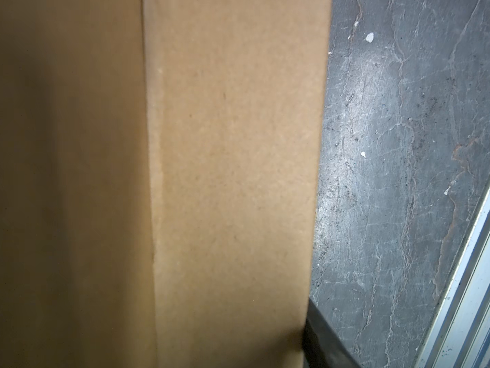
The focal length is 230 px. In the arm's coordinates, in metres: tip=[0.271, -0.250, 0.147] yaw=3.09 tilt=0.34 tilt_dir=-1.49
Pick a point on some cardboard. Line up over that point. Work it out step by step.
Cardboard: pixel (178, 309)
Going straight down, the gripper lands at: (237, 207)
Error right in the image ~ -0.013 m
Error up in the image ~ 0.020 m (measured in the arm's xy plane; from this camera angle, the point appears below the landing spot)
Image right, in the arm's axes = (cos(yaw), sin(yaw)) = (cos(3.09), sin(3.09)) = (-0.999, 0.052)
Image up, in the arm's axes = (-sin(yaw), cos(yaw)) = (-0.052, -0.999)
Move = error right * image right + error up * image up = -0.013 * (-0.999, 0.052) + 0.020 * (-0.052, -0.999) = (0.012, -0.021) m
New position = tip + move = (0.271, -0.250) + (0.012, -0.021) = (0.283, -0.271) m
Distance to move = sqrt(0.012**2 + (-0.021)**2) = 0.024 m
Lined up already (within 0.02 m)? 0.024 >= 0.02, so no
